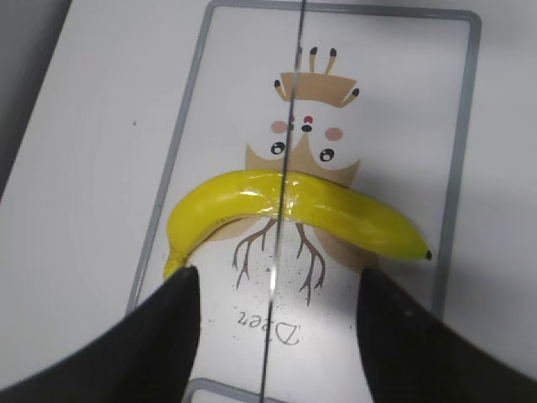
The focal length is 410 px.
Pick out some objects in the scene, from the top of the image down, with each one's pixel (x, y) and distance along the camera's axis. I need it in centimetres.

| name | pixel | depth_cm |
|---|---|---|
| white deer cutting board | [377, 105] | 30.9 |
| yellow banana | [361, 220] | 26.3 |

